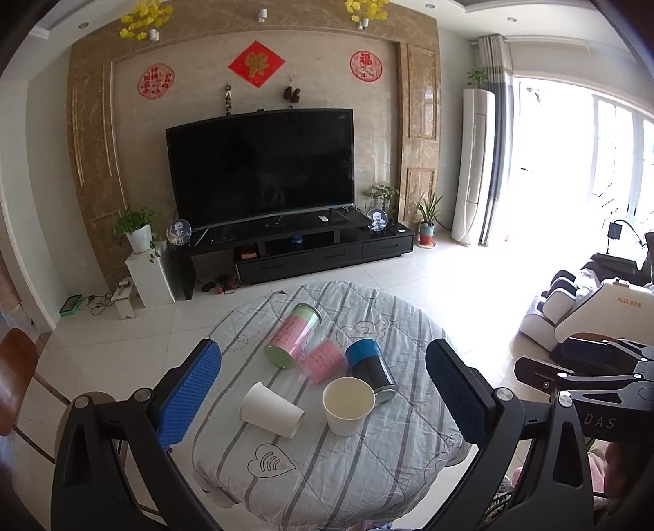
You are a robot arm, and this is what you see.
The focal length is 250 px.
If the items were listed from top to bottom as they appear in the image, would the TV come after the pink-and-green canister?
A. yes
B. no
B
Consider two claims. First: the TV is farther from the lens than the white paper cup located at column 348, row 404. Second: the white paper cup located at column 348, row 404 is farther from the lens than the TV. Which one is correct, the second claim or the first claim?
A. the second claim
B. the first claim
B
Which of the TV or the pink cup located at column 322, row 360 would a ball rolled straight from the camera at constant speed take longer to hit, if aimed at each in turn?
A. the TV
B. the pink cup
A
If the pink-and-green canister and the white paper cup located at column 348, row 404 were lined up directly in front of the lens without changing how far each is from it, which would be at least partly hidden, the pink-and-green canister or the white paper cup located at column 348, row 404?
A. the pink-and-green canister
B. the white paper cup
A
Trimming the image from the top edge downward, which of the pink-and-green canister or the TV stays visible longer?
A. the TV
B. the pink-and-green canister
B
